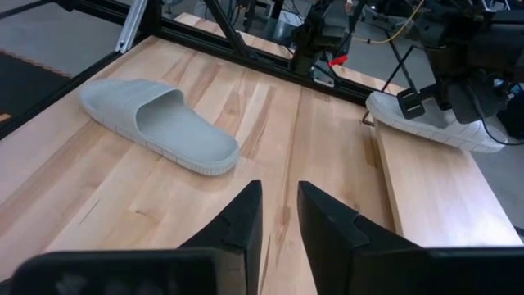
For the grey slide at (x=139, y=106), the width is 9.9 centimeters.
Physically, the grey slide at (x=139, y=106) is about 25.4 centimeters in length.
